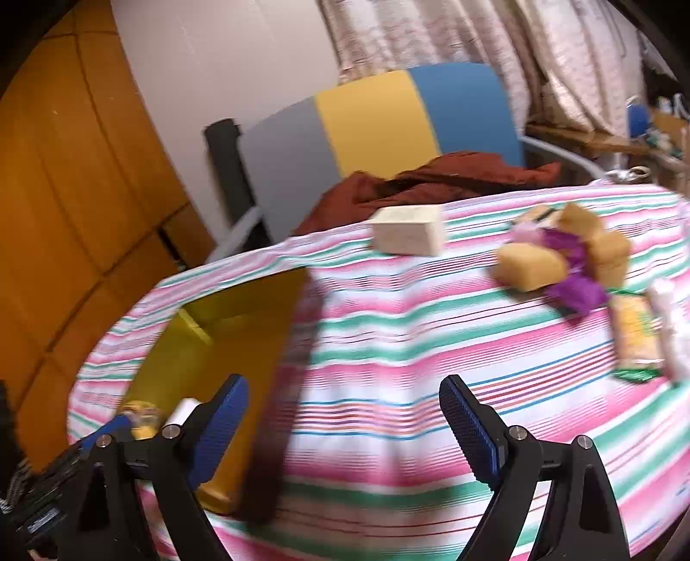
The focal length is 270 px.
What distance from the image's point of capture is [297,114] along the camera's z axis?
826 millimetres

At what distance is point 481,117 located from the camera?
0.716 m

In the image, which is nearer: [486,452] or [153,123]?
[486,452]

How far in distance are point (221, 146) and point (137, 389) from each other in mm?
1103

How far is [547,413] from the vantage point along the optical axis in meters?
0.139

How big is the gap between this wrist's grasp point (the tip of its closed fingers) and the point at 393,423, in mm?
92

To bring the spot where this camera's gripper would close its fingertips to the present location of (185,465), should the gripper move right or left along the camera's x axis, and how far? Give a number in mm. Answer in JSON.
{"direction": "left", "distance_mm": 47}

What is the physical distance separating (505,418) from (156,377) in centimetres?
43.9

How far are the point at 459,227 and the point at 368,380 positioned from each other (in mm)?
272

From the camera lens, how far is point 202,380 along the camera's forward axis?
12.09 inches

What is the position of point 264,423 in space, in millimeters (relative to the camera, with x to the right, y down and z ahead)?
(-56, 86, 169)

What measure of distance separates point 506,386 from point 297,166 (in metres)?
0.995

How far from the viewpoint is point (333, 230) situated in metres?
0.492

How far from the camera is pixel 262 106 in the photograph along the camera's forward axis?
95.4 cm

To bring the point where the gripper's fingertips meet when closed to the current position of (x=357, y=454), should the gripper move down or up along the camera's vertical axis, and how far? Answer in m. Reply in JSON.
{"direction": "down", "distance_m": 0.076}

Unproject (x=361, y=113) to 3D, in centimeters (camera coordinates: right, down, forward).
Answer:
(6.7, -68.8, 78.7)

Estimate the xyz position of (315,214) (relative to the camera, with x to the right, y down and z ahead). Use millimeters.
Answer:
(-71, -221, 640)

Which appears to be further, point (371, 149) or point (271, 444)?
point (371, 149)

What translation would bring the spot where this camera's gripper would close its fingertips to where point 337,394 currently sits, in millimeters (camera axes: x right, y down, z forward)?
(-6, 44, 93)

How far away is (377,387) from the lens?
0.709 feet

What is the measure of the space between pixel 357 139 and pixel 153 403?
97.2 cm

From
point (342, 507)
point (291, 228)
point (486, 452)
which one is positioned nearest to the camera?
point (486, 452)

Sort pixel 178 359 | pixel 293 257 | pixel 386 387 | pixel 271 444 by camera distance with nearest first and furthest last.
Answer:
pixel 271 444 < pixel 386 387 < pixel 178 359 < pixel 293 257

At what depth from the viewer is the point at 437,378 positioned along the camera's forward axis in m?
0.204

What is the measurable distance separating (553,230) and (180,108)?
1585 mm

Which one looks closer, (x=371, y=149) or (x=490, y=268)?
(x=490, y=268)

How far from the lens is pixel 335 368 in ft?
0.807
